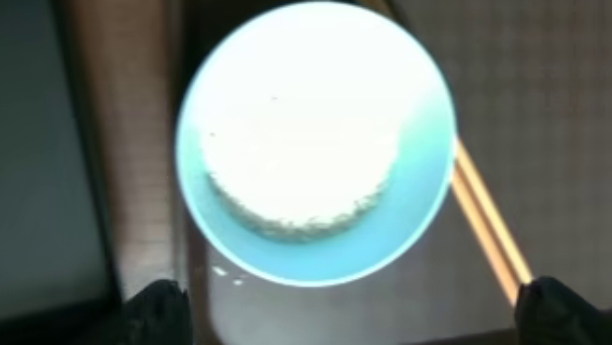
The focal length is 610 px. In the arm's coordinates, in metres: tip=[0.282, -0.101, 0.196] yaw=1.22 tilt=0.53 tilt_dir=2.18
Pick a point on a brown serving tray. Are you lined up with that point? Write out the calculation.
Brown serving tray: pixel (554, 23)
Where the gripper would land: (212, 157)
Offset right in the picture ~ 0.189 m
Offset up in the picture ~ 0.069 m
Picture right, in the arm's axes = (cos(yaw), sin(yaw)) = (cos(1.22), sin(1.22)) = (0.344, 0.939)
Picture up, in the arm's axes = (-sin(yaw), cos(yaw)) = (-0.939, 0.344)
Move = offset right * picture right + offset up * picture up = 0.189 * (0.344, 0.939) + 0.069 * (-0.939, 0.344) = (0.000, 0.201) m
New position = tip + move = (0.282, -0.101) + (0.000, 0.201) = (0.282, 0.100) m
Distance to move = sqrt(0.000**2 + 0.201**2) = 0.201 m
Lined up (within 0.02 m)? 0.201 >= 0.02, so no
